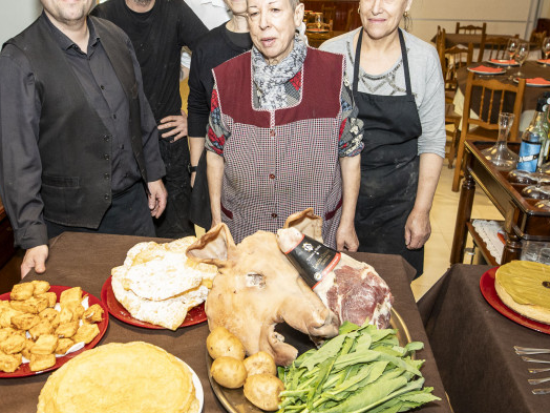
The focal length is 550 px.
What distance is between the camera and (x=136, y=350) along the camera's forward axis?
1.13m

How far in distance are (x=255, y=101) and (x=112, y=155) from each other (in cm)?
58

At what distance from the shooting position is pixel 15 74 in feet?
5.56

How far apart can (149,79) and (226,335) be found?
1834mm

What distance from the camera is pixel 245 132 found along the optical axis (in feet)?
5.83

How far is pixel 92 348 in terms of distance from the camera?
1.20m

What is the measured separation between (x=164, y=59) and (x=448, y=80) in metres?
4.50

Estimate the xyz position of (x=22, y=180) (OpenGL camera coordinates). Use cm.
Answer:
(-82, 8, -171)

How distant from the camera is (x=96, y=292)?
57.1 inches

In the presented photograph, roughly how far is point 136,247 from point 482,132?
4.26 meters

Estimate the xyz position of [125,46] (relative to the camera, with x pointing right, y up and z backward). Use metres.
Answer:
(-0.60, 0.64, -2.12)

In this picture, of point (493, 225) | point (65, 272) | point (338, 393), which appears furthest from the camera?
point (493, 225)

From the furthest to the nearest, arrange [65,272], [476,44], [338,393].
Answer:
[476,44] → [65,272] → [338,393]

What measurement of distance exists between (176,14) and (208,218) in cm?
113

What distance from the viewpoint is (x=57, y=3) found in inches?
69.6

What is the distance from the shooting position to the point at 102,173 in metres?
1.94

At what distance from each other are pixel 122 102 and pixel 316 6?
30.8 ft

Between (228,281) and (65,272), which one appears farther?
(65,272)

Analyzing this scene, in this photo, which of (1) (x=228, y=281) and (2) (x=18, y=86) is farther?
(2) (x=18, y=86)

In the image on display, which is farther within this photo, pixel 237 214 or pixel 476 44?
pixel 476 44

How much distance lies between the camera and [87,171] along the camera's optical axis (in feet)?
6.29

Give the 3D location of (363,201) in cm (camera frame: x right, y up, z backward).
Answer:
(35, 2, -224)

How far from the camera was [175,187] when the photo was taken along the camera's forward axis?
2890 millimetres
